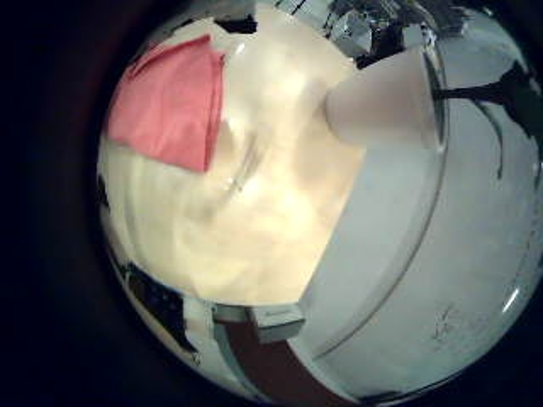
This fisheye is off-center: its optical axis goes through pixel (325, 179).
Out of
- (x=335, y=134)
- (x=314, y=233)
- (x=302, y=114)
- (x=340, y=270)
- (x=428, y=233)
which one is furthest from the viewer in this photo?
(x=340, y=270)

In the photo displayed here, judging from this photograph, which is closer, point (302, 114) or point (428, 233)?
point (302, 114)

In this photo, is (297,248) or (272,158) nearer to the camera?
(272,158)

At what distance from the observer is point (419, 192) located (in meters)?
0.559

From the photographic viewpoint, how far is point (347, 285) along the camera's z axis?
0.658 m

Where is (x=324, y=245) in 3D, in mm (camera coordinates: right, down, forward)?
(-3, 190, 344)

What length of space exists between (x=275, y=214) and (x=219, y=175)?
0.132 meters

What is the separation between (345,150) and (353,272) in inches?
29.40

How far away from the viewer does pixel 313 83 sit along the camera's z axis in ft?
0.774

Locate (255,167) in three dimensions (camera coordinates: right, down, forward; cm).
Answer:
(-12.7, -2.2, 21.2)

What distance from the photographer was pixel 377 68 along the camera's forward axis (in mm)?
148

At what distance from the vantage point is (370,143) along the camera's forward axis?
23.6cm

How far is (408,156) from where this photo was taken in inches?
25.82

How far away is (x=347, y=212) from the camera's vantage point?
0.850m

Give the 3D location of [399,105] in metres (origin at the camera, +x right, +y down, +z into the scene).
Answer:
(0.096, -0.096, 0.137)

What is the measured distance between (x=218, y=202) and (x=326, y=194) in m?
0.234

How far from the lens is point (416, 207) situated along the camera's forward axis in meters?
0.551

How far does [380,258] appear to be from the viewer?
0.591 metres

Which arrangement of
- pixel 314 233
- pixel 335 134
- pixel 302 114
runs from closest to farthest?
1. pixel 302 114
2. pixel 335 134
3. pixel 314 233

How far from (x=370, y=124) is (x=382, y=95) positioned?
51 millimetres

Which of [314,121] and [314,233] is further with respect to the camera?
[314,233]

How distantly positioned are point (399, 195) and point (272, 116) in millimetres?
689

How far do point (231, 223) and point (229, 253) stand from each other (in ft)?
0.251
